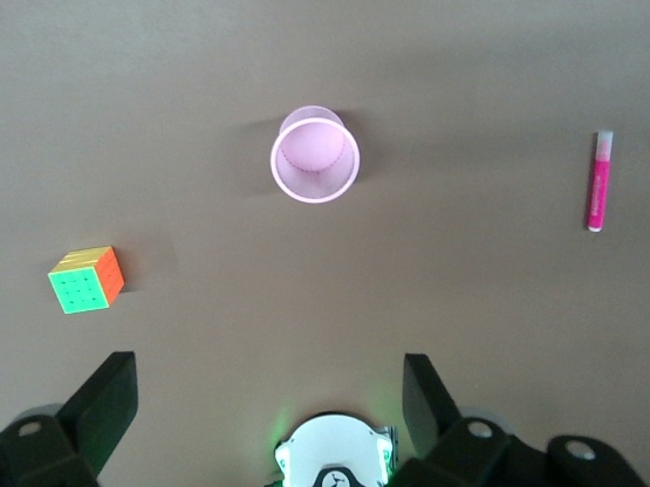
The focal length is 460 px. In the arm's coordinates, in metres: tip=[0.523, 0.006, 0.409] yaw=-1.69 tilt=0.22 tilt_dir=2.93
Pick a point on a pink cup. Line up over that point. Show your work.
Pink cup: at (316, 155)
Where the gripper would land: (296, 160)
Offset right in the image ~ 0.025 m
Offset up in the image ~ 0.007 m
Image right, in the arm's axes = (cos(yaw), sin(yaw)) = (cos(-1.69), sin(-1.69)) = (-0.119, -0.993)
Image up, in the arm's axes = (-sin(yaw), cos(yaw)) = (0.993, -0.119)
Move = offset right * image right + offset up * image up = 0.025 * (-0.119, -0.993) + 0.007 * (0.993, -0.119) = (0.004, -0.026) m
Goal = tip + move = (0.523, 0.006) + (0.004, -0.026) = (0.527, -0.020) m
Distance to move = sqrt(0.004**2 + (-0.026)**2) = 0.026 m
Lined up already (within 0.02 m)? 0.026 >= 0.02, so no
